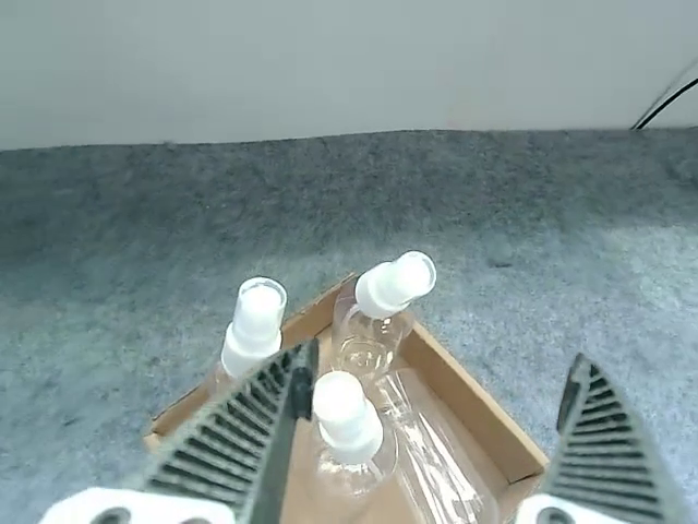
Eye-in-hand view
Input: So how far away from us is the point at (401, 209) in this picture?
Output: Roughly 38.9 cm from the viewpoint.
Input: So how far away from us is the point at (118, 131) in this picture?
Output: Roughly 37.9 cm from the viewpoint.
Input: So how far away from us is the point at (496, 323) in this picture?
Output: Roughly 34.8 cm from the viewpoint.
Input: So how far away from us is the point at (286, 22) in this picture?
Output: Roughly 32.0 cm from the viewpoint.
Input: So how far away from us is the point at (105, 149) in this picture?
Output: Roughly 38.7 cm from the viewpoint.
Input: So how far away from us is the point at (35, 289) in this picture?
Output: Roughly 32.7 cm from the viewpoint.
